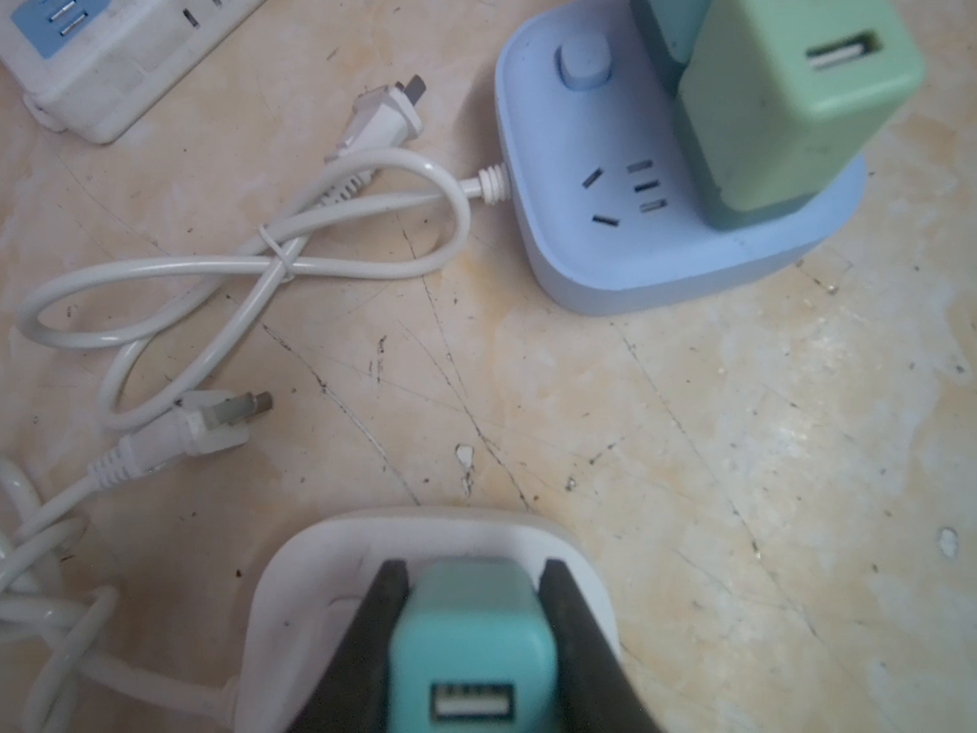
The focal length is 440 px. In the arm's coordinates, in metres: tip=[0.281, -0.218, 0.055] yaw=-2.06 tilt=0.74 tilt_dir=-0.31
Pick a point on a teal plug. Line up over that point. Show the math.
Teal plug: pixel (471, 635)
Going straight down, the gripper lands at: (471, 585)
Error right in the picture ≈ 0.004 m
Error up in the picture ≈ 0.000 m
Picture right, in the arm's axes = (cos(yaw), sin(yaw)) = (cos(-2.06), sin(-2.06)) = (-0.470, -0.883)
Picture up, in the arm's axes = (-sin(yaw), cos(yaw)) = (0.883, -0.470)
Move = error right × picture right + error up × picture up = 0.004 × (-0.470, -0.883) + 0.000 × (0.883, -0.470) = (-0.002, -0.004) m
New position = tip + move = (0.281, -0.218) + (-0.002, -0.004) = (0.279, -0.222) m
Length of the move = √((-0.002)² + (-0.004)²) = 0.004 m
Lined up to begin with (within 0.02 m)? 0.004 < 0.02, so yes
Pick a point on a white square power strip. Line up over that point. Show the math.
White square power strip: pixel (313, 560)
Going straight down, the gripper lands at: (471, 585)
Error right in the picture ≈ -0.047 m
Error up in the picture ≈ 0.000 m
Picture right, in the arm's axes = (cos(yaw), sin(yaw)) = (cos(-2.06), sin(-2.06)) = (-0.470, -0.883)
Picture up, in the arm's axes = (-sin(yaw), cos(yaw)) = (0.883, -0.470)
Move = error right × picture right + error up × picture up = -0.047 × (-0.470, -0.883) + 0.000 × (0.883, -0.470) = (0.022, 0.042) m
New position = tip + move = (0.281, -0.218) + (0.022, 0.042) = (0.303, -0.176) m
Length of the move = √(0.022² + 0.042²) = 0.047 m
Lined up to begin with (within 0.02 m)? 0.047 ≥ 0.02, so no
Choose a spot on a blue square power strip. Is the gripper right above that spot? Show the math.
Blue square power strip: pixel (583, 233)
Going straight down, the gripper lands at: (471, 585)
Error right in the picture ≈ 0.030 m
Error up in the picture ≈ 0.084 m
Picture right, in the arm's axes = (cos(yaw), sin(yaw)) = (cos(-2.06), sin(-2.06)) = (-0.470, -0.883)
Picture up, in the arm's axes = (-sin(yaw), cos(yaw)) = (0.883, -0.470)
Move = error right × picture right + error up × picture up = 0.030 × (-0.470, -0.883) + 0.084 × (0.883, -0.470) = (0.060, -0.066) m
New position = tip + move = (0.281, -0.218) + (0.060, -0.066) = (0.341, -0.284) m
Length of the move = √(0.060² + (-0.066)²) = 0.089 m
Lined up (within 0.02 m)? 0.089 ≥ 0.02, so no
